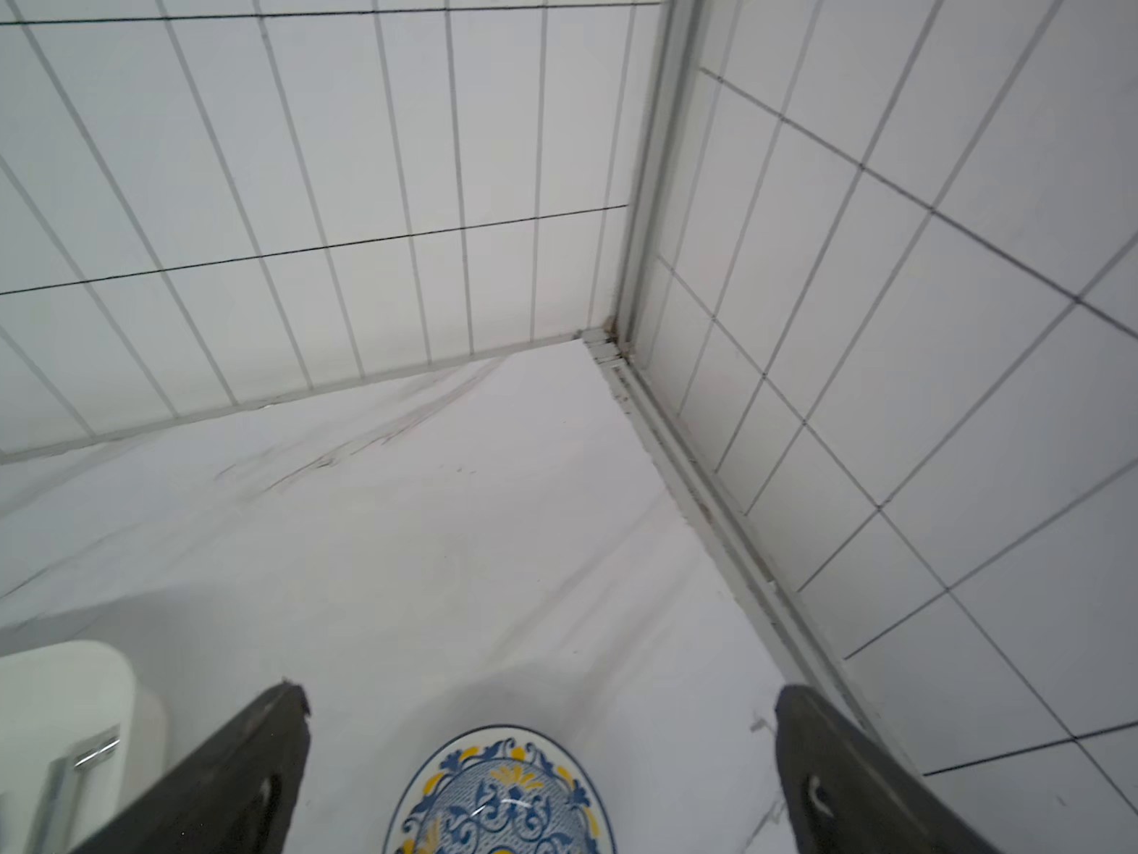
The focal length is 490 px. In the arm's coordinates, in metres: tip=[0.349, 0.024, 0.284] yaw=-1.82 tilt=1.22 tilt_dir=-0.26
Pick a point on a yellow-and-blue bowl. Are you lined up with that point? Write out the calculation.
Yellow-and-blue bowl: at (506, 797)
Where the gripper would land if lowered vertically: (529, 849)
Gap right in the picture: about -0.015 m
Gap up in the picture: about 0.021 m
Picture right, in the arm's axes = (cos(yaw), sin(yaw)) = (cos(-1.82), sin(-1.82)) = (-0.247, -0.969)
Picture up, in the arm's axes = (-sin(yaw), cos(yaw)) = (0.969, -0.247)
Move = gap right * picture right + gap up * picture up = -0.015 * (-0.247, -0.969) + 0.021 * (0.969, -0.247) = (0.024, 0.009) m
Target = tip + move = (0.349, 0.024) + (0.024, 0.009) = (0.373, 0.033) m
Distance to move = sqrt(0.024^2 + 0.009^2) = 0.026 m
Lined up (within 0.02 m)? 0.026 >= 0.02, so no
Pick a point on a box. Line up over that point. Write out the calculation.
Box: at (16, 693)
Where the gripper would land if lowered vertically: (529, 849)
Gap right in the picture: about -0.333 m
Gap up in the picture: about 0.068 m
Picture right, in the arm's axes = (cos(yaw), sin(yaw)) = (cos(-1.82), sin(-1.82)) = (-0.247, -0.969)
Picture up, in the arm's axes = (-sin(yaw), cos(yaw)) = (0.969, -0.247)
Move = gap right * picture right + gap up * picture up = -0.333 * (-0.247, -0.969) + 0.068 * (0.969, -0.247) = (0.148, 0.306) m
Target = tip + move = (0.349, 0.024) + (0.148, 0.306) = (0.497, 0.330) m
Distance to move = sqrt(0.148^2 + 0.306^2) = 0.340 m
Lined up already (within 0.02 m)? 0.340 >= 0.02, so no
